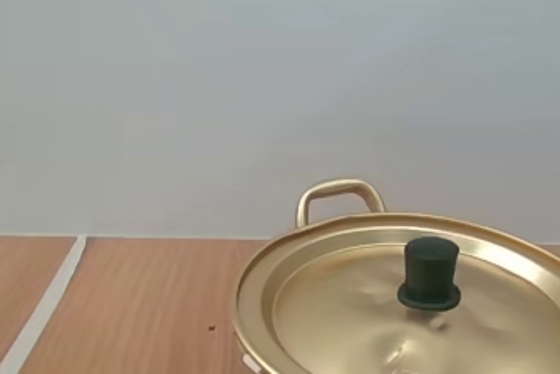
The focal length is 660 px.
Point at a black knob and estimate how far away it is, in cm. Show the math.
Location: (431, 270)
Edge pixels: (427, 310), (433, 236)
Apparent size = sqrt((433 - 427)^2 + (310 - 236)^2) = 74 px
Real size ≈ 3.2 cm
Distance = focal length * real size / apparent size = 660 * 3.2 / 74 = 28.5 cm
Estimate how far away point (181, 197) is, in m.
0.474
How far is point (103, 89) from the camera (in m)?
0.430
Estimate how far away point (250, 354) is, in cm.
25.6
